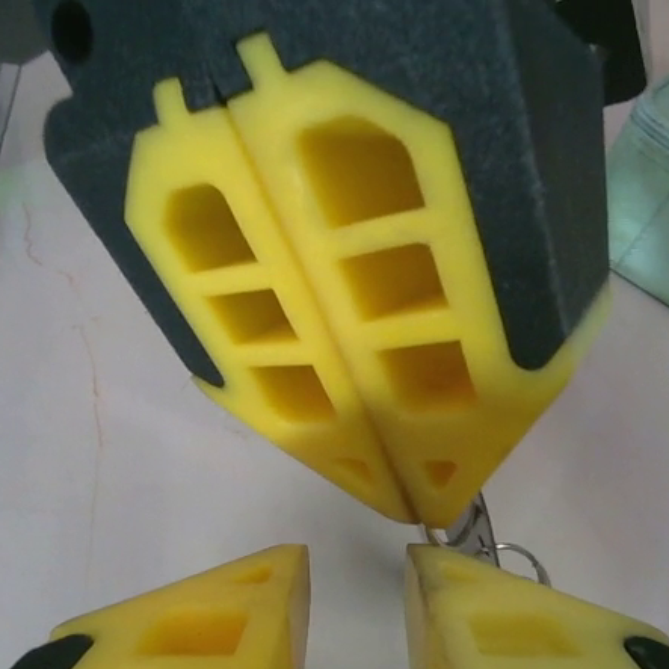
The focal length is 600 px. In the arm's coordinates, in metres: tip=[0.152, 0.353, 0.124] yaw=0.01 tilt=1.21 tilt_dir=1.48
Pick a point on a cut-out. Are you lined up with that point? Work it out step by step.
Cut-out: pixel (361, 174)
Going straight down, the gripper lands at: (358, 574)
Offset right in the image: about -0.017 m
Offset up in the image: about 0.010 m
Image right, in the arm's axes = (cos(yaw), sin(yaw)) = (cos(0.01), sin(0.01)) = (1.000, 0.010)
Image up, in the arm's axes = (-sin(yaw), cos(yaw)) = (-0.010, 1.000)
Move = offset right * image right + offset up * image up = -0.017 * (1.000, 0.010) + 0.010 * (-0.010, 1.000) = (-0.017, 0.010) m
Goal = tip + move = (0.152, 0.353) + (-0.017, 0.010) = (0.135, 0.363) m
Length of the move = sqrt((-0.017)^2 + 0.010^2) = 0.01972 m
Lined up (within 0.02 m)? 0.01972 < 0.02, so yes
